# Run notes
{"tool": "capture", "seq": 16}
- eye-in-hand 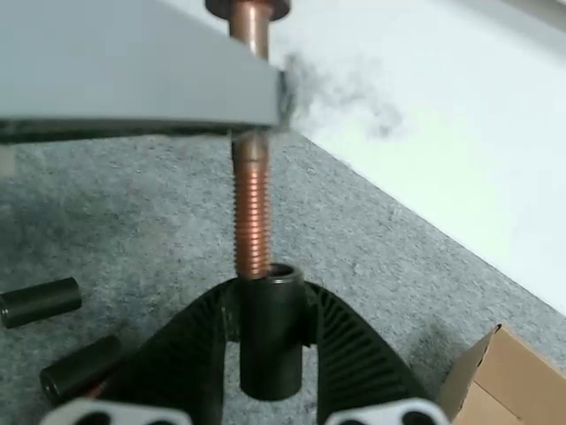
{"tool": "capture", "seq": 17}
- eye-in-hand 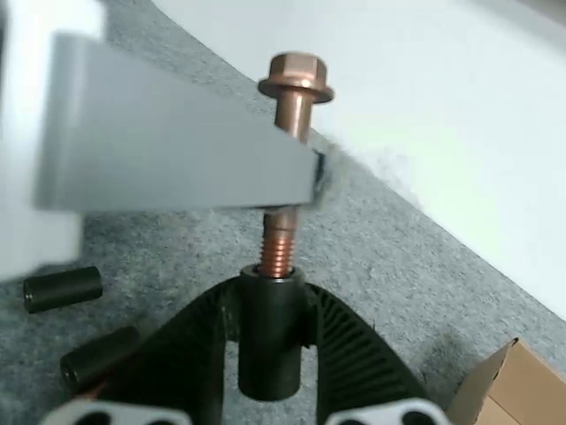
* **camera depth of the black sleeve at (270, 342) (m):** 0.108
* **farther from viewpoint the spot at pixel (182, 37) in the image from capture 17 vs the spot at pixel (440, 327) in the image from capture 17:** spot at pixel (182, 37) in the image from capture 17
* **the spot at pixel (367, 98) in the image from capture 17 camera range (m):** 0.460
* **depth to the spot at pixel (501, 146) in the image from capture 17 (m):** 0.400
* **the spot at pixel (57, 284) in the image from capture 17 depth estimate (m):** 0.200
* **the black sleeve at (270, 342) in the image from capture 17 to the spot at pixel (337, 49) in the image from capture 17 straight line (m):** 0.424
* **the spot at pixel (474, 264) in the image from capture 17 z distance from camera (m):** 0.418
